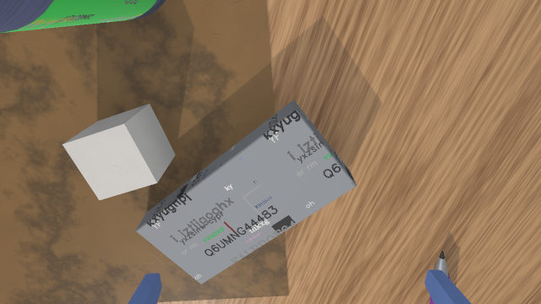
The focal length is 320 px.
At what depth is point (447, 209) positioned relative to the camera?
24.1cm

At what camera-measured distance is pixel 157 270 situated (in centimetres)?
26.7

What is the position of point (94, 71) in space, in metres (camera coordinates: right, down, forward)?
(-0.110, -0.050, 0.197)

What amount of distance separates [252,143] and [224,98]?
0.036 m

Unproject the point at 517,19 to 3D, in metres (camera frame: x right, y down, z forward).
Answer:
(0.144, -0.077, 0.184)

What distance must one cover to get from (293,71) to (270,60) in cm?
1.6

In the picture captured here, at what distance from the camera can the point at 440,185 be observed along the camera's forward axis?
232 mm

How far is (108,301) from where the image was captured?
0.927ft

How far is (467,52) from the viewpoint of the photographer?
0.192 m

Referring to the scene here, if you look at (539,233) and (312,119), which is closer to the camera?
(312,119)

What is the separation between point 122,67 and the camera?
0.643ft

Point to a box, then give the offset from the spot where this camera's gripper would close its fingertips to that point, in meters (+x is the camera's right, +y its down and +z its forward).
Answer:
[248, 196], offset (-0.023, -0.016, 0.095)

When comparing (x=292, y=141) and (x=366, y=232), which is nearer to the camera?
(x=292, y=141)

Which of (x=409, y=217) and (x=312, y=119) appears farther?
(x=409, y=217)

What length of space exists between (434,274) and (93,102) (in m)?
0.211

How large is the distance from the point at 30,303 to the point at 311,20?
1.104 feet

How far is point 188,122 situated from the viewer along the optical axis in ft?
0.692

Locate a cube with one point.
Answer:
(122, 152)

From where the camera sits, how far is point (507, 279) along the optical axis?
0.270 metres
